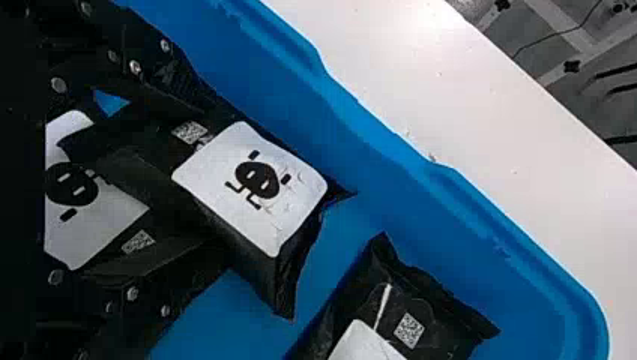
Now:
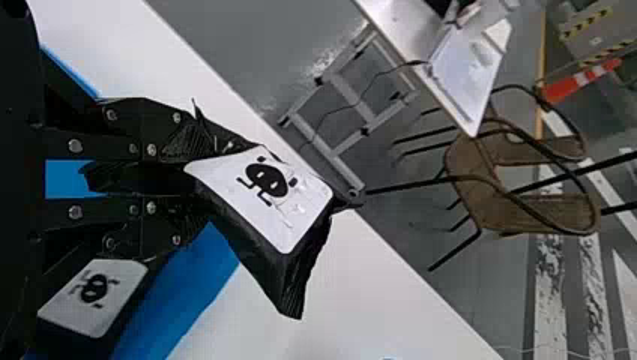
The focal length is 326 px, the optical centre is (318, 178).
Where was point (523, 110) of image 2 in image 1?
out of view
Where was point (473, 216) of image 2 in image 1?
out of view
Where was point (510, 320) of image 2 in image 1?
out of view
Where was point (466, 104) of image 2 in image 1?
out of view
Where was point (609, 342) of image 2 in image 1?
out of view
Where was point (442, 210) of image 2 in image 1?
out of view
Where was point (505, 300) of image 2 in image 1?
out of view
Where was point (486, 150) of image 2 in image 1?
out of view
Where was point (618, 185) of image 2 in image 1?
out of view
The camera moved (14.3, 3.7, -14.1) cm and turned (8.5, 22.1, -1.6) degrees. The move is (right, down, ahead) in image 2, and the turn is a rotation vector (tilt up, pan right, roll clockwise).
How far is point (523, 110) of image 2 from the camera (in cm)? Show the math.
In image 1: out of view, so can't triangulate
Estimated depth ≈ 373.6 cm
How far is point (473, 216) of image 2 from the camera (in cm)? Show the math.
In image 1: out of view, so can't triangulate
Estimated depth ≈ 141.5 cm
